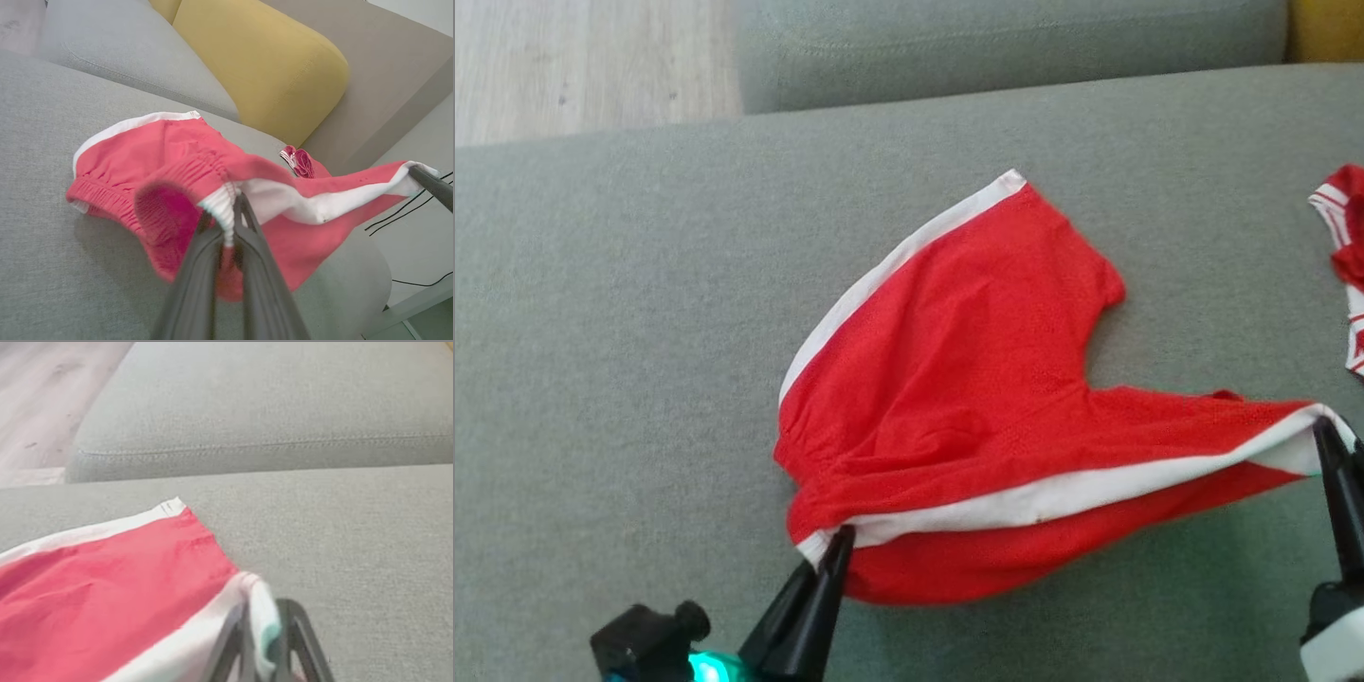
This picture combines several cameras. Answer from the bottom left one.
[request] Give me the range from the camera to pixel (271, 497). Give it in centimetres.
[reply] ~45.8 cm
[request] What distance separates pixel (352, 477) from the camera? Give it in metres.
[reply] ~0.489 m
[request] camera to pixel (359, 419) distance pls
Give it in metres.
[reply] ~0.647 m
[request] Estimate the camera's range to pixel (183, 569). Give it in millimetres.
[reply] ~352 mm
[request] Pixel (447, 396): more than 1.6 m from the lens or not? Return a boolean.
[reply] False
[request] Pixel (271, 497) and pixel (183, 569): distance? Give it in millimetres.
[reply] ~135 mm
